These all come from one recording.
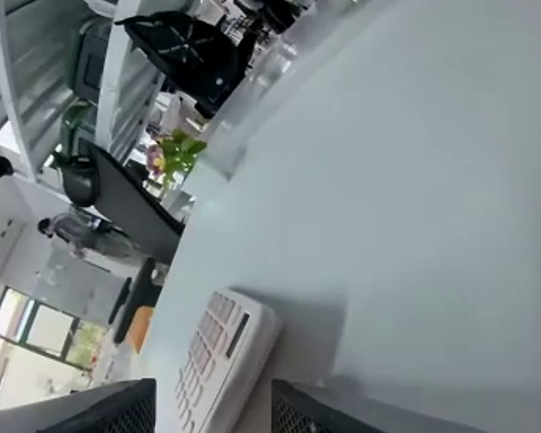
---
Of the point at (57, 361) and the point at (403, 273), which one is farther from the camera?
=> The point at (57, 361).
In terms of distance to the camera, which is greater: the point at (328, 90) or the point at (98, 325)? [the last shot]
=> The point at (98, 325) lies farther out.
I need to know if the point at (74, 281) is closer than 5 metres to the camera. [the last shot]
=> yes
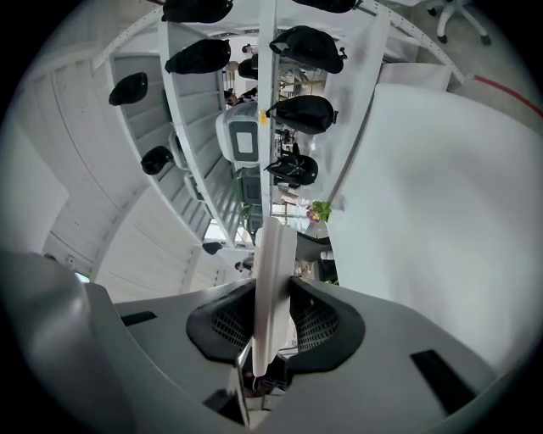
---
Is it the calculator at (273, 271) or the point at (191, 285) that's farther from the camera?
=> My answer is the point at (191, 285).
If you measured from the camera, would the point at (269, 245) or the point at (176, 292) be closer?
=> I'd say the point at (269, 245).
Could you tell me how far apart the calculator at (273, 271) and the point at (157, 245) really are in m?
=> My estimate is 2.69 metres.
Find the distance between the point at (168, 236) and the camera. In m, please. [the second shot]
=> 2.02 metres or so.
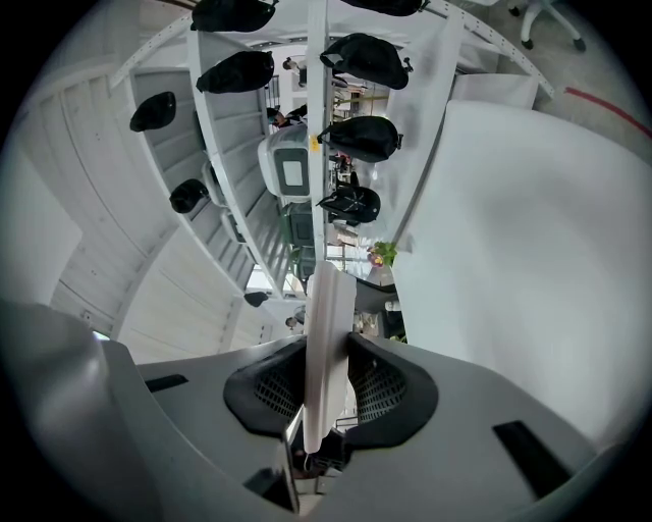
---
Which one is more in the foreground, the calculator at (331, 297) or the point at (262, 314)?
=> The nearer one is the calculator at (331, 297).
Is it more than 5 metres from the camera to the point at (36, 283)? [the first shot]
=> no
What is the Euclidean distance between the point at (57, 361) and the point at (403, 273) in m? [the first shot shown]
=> About 4.74 metres apart.
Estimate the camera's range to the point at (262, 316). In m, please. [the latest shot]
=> 3.83 metres or so.
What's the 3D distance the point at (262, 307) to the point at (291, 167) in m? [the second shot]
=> Just about 0.62 metres.
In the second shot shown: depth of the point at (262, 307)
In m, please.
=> Somewhere near 0.08 metres.
